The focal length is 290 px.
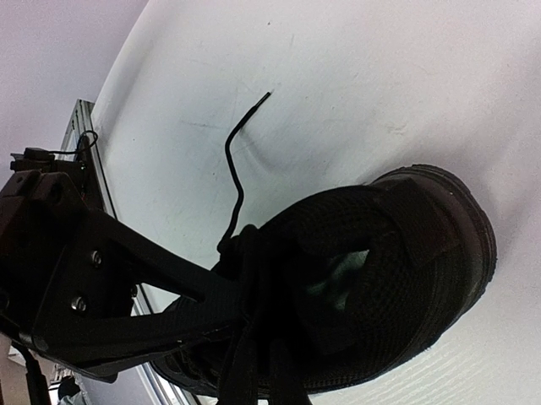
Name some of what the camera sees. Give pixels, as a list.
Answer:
- pale green insole (338, 274)

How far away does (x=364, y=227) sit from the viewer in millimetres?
66

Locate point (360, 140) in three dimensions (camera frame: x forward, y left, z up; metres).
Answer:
(0.182, -0.063, 0.041)

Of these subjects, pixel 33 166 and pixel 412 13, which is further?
pixel 33 166

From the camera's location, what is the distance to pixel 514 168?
12.1 cm

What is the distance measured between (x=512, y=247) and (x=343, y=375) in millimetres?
120

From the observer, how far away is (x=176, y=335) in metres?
0.093

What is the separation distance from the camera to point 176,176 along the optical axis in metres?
0.304

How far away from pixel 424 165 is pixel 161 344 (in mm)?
162

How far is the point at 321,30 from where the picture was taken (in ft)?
0.661

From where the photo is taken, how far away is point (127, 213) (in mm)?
377

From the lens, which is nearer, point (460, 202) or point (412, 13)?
point (460, 202)

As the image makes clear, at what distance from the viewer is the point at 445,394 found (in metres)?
0.132

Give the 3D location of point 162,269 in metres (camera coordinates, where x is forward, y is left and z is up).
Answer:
(0.109, 0.040, -0.026)

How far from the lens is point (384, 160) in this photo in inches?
6.74

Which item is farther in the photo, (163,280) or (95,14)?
(95,14)

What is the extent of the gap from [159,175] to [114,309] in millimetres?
236

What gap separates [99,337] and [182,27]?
0.374 meters
